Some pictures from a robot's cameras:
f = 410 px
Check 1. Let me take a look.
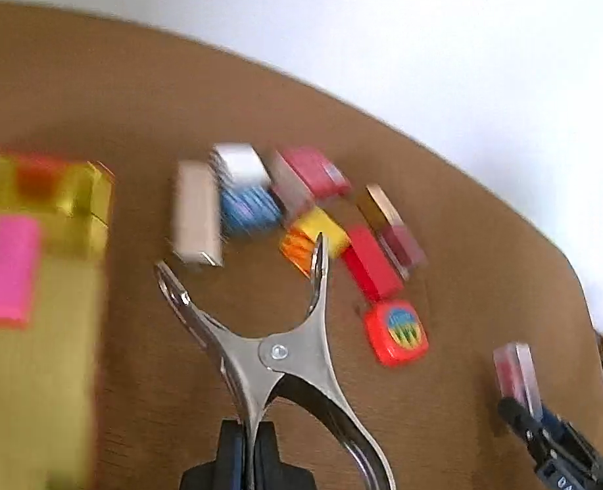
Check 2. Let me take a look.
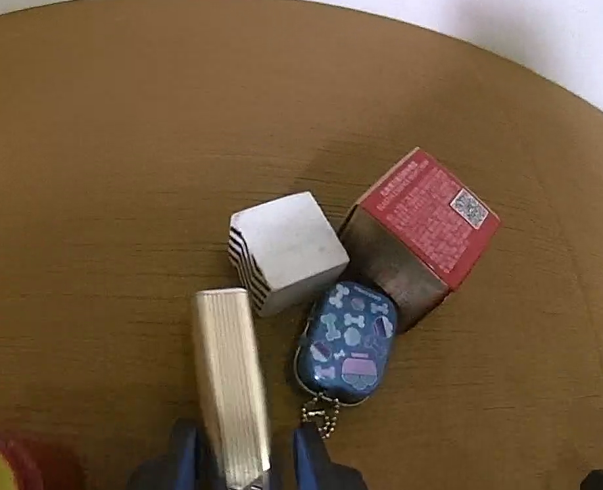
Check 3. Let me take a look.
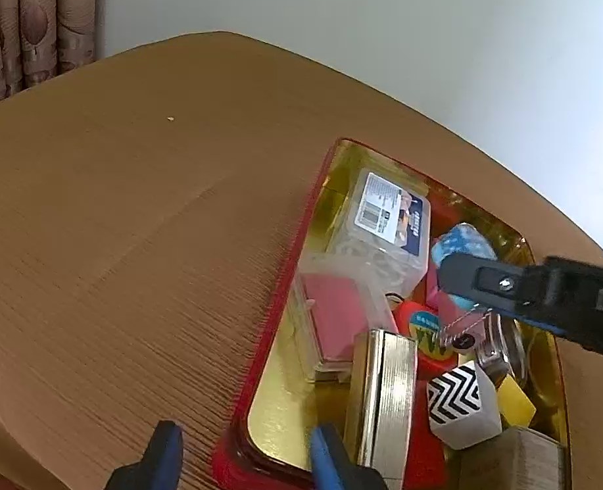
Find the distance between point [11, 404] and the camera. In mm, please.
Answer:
169 mm
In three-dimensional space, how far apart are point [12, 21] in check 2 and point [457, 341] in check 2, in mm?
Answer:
391 mm
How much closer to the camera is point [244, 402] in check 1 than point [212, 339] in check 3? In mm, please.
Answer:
130 mm
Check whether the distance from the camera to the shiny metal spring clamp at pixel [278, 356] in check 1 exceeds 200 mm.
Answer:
nope
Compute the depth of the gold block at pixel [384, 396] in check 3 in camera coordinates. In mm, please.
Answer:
195 mm
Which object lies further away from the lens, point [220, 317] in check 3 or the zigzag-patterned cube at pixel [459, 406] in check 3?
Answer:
point [220, 317] in check 3
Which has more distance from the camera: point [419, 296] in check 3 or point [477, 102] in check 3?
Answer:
point [477, 102] in check 3
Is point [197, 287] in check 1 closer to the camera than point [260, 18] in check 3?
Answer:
yep
